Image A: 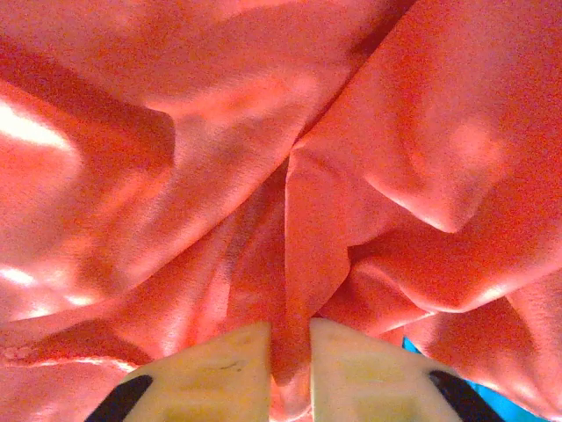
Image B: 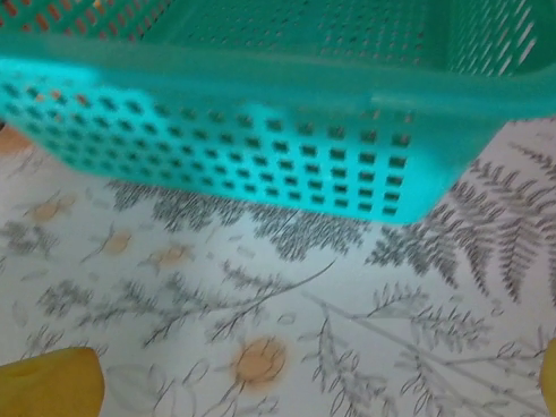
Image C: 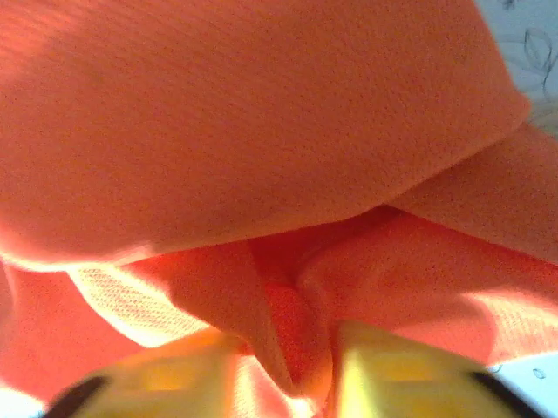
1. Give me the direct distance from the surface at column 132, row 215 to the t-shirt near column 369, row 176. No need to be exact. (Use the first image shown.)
7 centimeters
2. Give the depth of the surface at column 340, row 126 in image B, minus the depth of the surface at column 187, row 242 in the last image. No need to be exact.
7 centimeters
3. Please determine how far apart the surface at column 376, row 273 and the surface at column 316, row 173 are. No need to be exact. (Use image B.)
5 centimeters
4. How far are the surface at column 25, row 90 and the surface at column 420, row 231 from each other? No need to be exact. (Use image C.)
10 centimeters
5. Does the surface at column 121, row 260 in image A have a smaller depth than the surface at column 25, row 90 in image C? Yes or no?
no
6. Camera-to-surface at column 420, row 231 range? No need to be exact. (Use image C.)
10 centimeters
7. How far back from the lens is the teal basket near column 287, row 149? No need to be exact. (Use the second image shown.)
17 centimeters
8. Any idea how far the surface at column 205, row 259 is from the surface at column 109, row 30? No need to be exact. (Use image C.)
5 centimeters
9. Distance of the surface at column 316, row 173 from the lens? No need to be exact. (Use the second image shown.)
17 centimeters
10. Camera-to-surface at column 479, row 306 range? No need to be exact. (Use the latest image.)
10 centimeters
